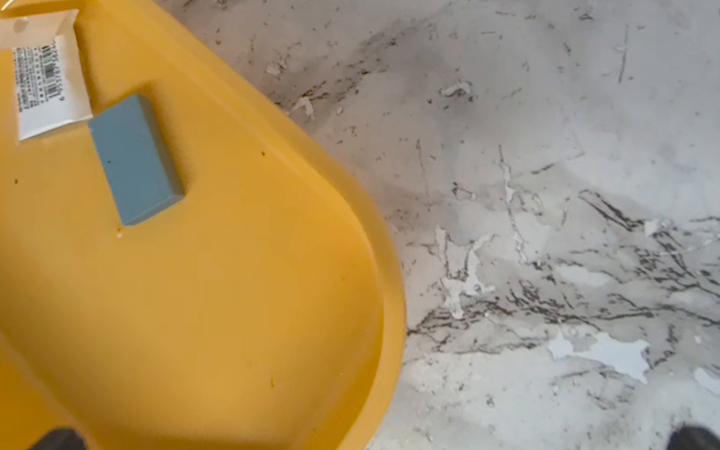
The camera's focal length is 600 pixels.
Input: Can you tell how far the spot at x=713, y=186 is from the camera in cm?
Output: Approximately 21.0 centimetres
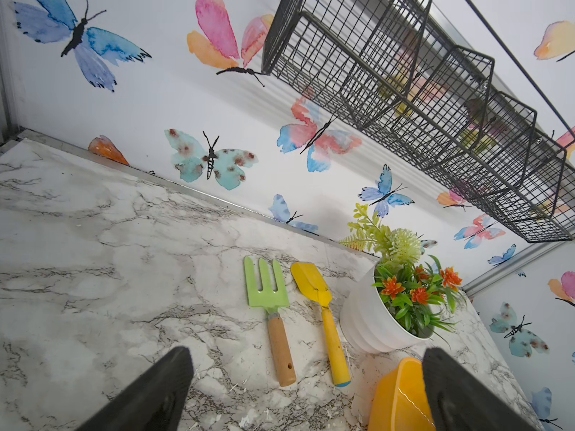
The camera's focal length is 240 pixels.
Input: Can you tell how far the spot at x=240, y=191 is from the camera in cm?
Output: Approximately 51.1 centimetres
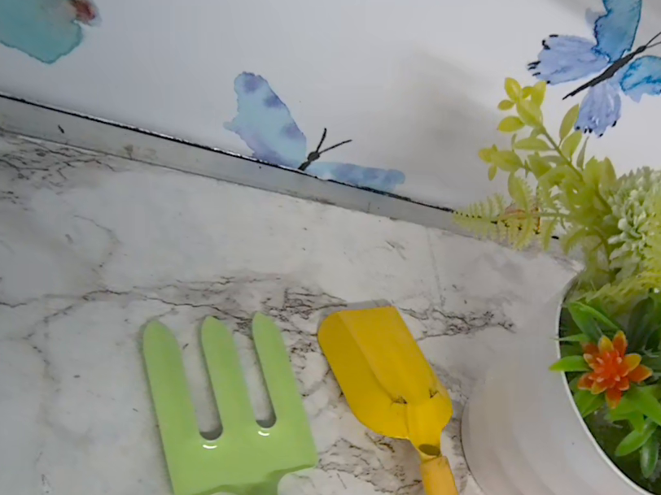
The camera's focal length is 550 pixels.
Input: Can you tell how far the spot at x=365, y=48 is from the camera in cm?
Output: Approximately 36.0 centimetres
